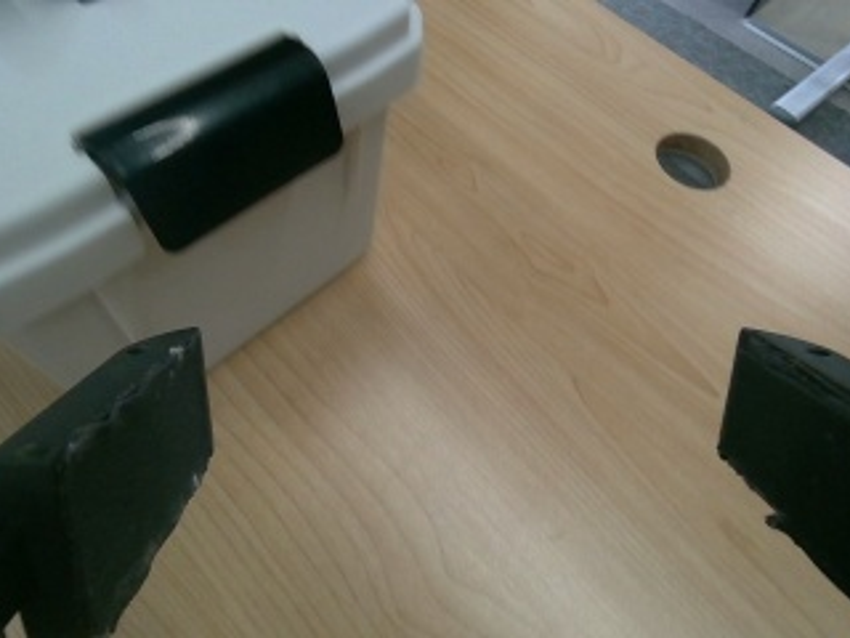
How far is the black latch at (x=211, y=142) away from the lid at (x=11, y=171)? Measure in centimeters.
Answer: 4.9 cm.
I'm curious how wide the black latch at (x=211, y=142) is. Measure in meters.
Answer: 0.037 m.
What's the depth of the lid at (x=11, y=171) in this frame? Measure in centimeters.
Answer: 14.5 cm.
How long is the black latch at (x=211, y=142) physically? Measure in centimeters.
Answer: 7.1 cm.
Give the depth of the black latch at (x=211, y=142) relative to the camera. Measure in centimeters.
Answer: 15.8 cm.
